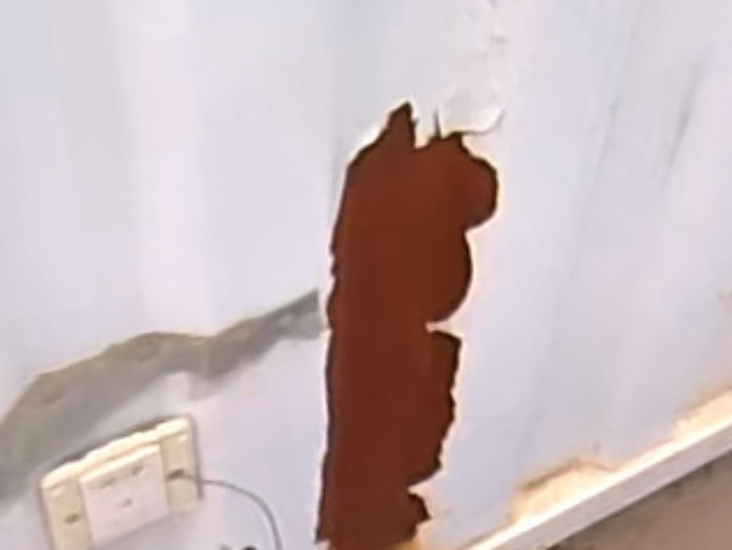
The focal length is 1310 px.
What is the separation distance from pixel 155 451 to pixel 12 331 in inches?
4.97

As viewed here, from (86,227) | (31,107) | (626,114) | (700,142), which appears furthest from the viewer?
(700,142)

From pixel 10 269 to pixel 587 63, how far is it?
291 mm

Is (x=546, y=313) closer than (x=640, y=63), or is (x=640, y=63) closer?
(x=640, y=63)

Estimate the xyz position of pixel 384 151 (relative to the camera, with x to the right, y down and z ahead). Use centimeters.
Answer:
(0.9, -6.1, 64.3)

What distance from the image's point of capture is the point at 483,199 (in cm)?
68.8

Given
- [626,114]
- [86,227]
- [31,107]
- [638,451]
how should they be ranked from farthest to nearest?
[638,451] → [626,114] → [86,227] → [31,107]

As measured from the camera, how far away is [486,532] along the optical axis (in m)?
0.998

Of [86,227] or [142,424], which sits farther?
[142,424]

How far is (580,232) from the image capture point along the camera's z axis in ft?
2.550

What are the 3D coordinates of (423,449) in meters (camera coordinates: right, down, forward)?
(0.038, 0.114, 0.856)

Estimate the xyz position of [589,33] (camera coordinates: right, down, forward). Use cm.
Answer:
(10.8, -11.6, 62.3)

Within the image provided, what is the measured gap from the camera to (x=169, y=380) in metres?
0.672

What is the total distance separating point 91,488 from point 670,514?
833 millimetres

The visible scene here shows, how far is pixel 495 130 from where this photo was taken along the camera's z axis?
64.5 cm

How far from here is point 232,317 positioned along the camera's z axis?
63.1 centimetres

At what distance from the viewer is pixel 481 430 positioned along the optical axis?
884 mm

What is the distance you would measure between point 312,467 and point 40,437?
18.8cm

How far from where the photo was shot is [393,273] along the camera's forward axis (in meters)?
0.706

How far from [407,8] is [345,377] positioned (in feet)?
0.801

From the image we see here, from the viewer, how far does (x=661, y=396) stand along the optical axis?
40.50 inches

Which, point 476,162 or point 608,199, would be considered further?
point 608,199

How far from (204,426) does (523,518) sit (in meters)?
0.399
